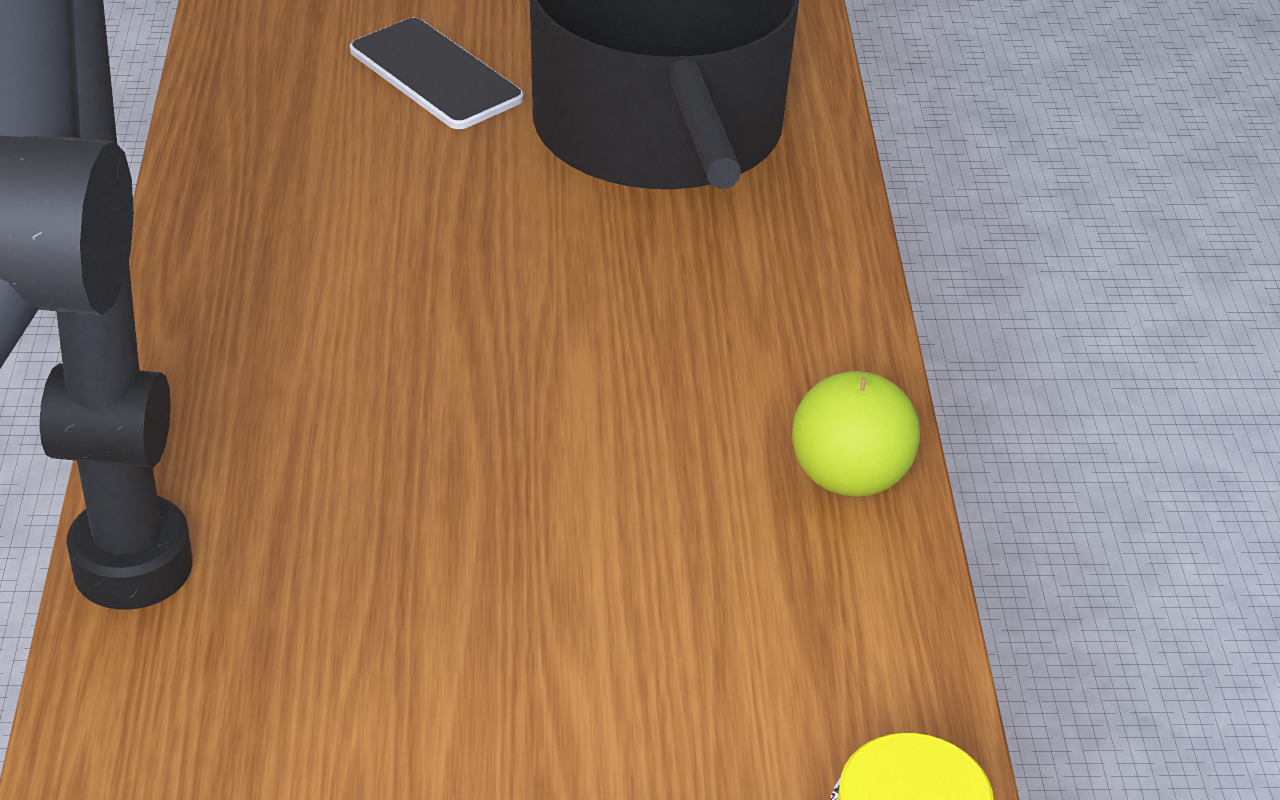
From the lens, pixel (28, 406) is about 2.3 m away.
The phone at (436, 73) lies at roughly 1.6 m from the camera.
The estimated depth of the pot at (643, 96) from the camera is 1.5 m.
